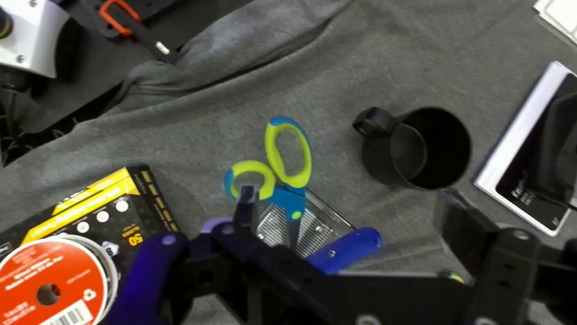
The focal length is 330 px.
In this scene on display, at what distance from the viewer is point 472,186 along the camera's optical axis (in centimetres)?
42.9

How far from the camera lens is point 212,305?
0.394m

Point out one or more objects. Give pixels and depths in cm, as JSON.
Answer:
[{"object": "mug", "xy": [382, 163], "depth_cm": 33.8}]

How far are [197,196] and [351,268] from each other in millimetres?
209

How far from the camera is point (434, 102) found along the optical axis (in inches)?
16.78

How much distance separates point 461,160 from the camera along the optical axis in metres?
0.328

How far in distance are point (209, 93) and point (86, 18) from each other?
17.3 centimetres

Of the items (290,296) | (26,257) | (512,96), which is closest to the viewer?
(290,296)

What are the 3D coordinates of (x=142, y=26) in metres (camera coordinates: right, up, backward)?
(-0.159, 0.150, -0.361)

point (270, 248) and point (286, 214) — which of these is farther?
point (286, 214)

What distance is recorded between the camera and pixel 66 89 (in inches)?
15.49

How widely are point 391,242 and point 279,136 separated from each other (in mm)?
195

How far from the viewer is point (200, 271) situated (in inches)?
4.31

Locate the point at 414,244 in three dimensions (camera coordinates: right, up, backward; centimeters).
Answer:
(15.8, -10.1, -41.4)

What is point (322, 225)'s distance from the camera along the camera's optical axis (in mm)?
410

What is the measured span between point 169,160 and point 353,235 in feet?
0.754

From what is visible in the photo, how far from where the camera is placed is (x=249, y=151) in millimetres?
408

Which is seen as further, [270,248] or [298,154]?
[298,154]
